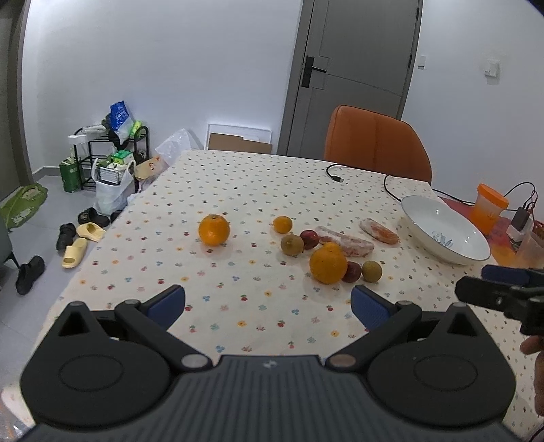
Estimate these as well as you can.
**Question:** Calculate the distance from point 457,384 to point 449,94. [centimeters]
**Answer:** 164.4 cm.

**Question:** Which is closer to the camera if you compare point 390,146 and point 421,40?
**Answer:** Point 390,146.

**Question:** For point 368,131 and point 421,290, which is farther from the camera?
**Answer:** Point 368,131.

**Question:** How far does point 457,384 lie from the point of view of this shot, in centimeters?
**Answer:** 4.0 cm.

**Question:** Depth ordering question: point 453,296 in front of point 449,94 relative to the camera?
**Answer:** Yes.

